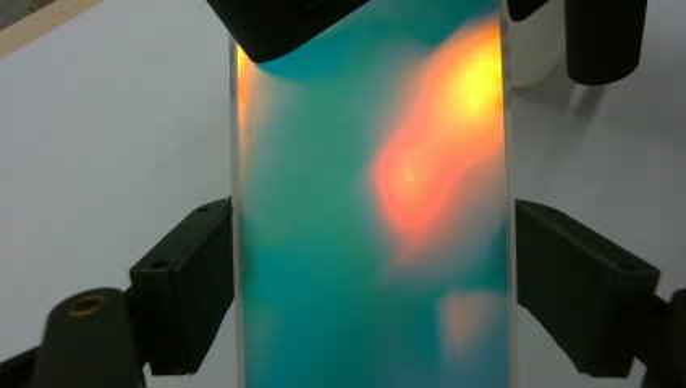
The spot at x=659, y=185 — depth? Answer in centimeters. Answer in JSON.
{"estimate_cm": 20.4}

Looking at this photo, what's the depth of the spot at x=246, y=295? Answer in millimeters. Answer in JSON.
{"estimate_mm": 80}

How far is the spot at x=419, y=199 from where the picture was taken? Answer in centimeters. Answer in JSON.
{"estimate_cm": 8.1}

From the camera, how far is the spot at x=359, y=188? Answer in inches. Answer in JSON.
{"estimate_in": 3.1}

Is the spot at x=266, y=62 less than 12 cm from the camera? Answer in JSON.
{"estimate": true}

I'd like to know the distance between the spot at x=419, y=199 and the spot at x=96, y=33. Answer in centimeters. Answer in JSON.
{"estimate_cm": 36.3}

